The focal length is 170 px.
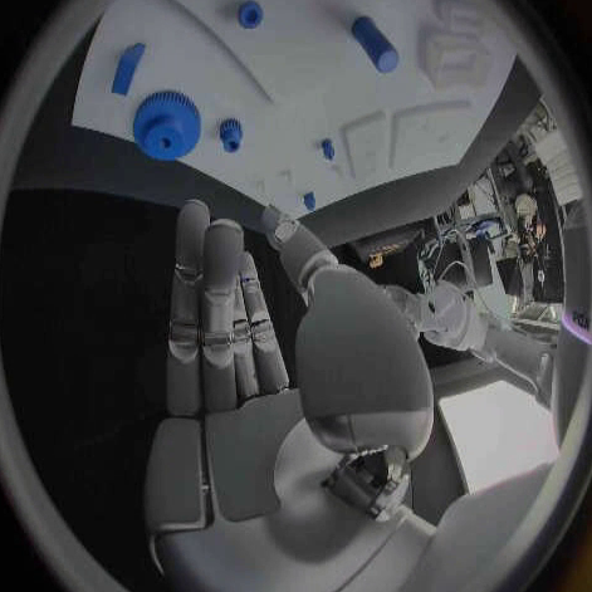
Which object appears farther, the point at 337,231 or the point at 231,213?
the point at 337,231

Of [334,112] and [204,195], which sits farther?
[204,195]

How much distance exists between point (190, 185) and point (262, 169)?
0.10 m

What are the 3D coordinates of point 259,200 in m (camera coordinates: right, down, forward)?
(-0.061, -0.130, 0.264)

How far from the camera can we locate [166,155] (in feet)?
0.33

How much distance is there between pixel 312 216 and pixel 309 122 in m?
0.26

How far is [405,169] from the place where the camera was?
232 mm

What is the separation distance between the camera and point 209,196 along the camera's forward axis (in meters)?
0.22

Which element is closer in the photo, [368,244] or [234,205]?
[234,205]

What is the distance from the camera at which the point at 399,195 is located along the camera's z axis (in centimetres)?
34.5

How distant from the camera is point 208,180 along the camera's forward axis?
18.9 cm

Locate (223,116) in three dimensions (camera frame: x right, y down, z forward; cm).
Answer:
(-6.5, -13.1, 11.1)

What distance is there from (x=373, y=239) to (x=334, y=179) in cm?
141.2

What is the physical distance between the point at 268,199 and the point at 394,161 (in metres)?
0.21

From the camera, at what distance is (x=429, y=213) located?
480 mm

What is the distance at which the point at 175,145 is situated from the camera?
9.8 cm

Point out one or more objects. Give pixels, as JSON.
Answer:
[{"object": "blue gear", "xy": [167, 122]}]

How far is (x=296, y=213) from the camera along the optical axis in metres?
0.34
